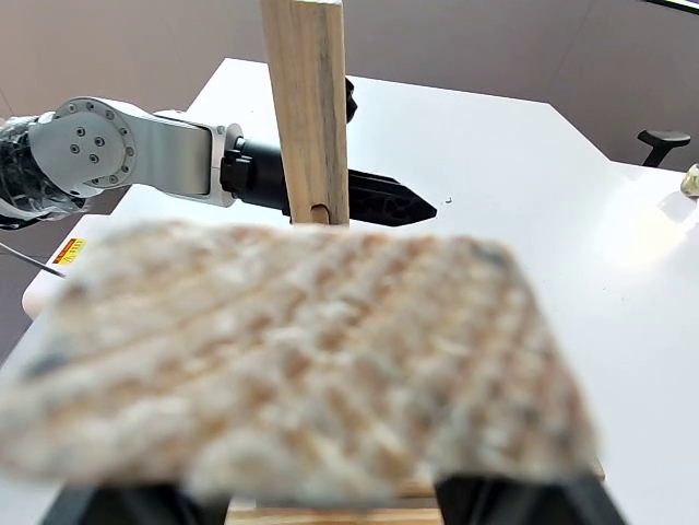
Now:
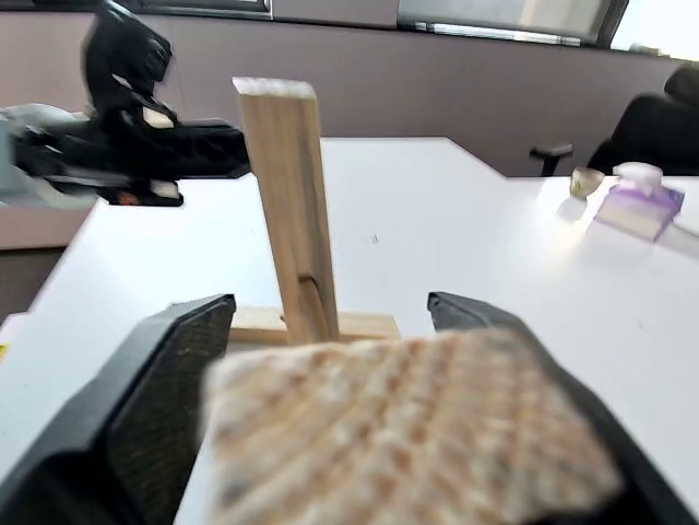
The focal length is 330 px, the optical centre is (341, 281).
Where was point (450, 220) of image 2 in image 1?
[534, 194]
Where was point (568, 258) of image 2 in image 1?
[661, 260]
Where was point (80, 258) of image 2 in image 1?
hidden
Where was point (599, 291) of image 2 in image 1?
[687, 302]
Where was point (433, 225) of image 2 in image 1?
[513, 196]
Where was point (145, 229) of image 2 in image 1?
hidden
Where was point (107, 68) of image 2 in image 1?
out of view
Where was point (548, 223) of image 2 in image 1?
[647, 218]
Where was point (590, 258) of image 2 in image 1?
[685, 265]
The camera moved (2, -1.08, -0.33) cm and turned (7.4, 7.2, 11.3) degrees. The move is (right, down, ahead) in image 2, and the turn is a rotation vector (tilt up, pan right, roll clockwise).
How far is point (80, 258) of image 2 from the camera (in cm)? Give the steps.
In image 1: hidden, so can't triangulate
Depth by eye ≈ 41.3 cm
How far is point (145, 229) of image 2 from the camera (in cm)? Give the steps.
In image 1: hidden, so can't triangulate
Depth by eye ≈ 47.3 cm
